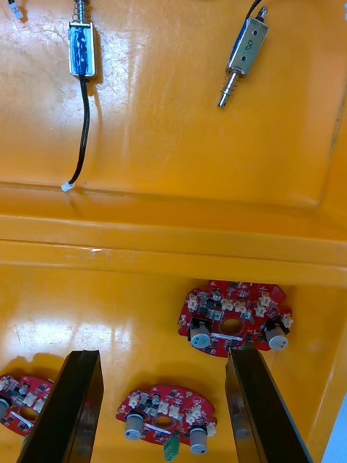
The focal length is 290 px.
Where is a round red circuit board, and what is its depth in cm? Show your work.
Location: (176, 406)
Opposite edges: (117, 414), (211, 414)
Apparent span = 211 - 117 = 94 px
Physical span ≈ 8.9 cm
Distance from the camera = focal length × physical span / apparent span = 290 × 8.9 / 94 = 27.5 cm
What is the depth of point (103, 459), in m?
0.29
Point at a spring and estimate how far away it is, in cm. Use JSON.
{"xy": [81, 11], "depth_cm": 17.3}
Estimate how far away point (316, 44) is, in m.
0.19
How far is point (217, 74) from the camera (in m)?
0.19
